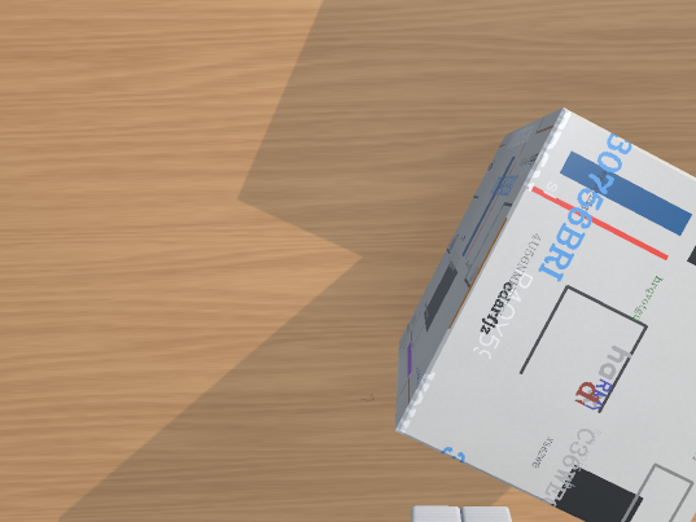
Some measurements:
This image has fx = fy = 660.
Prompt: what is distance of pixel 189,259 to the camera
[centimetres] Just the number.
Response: 22.4

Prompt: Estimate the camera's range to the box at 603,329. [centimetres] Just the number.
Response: 13.4

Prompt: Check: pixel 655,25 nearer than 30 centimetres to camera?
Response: yep

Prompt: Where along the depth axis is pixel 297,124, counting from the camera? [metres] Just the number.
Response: 0.215

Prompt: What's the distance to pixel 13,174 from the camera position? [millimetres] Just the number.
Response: 226

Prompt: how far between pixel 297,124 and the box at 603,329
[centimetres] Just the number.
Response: 12.2

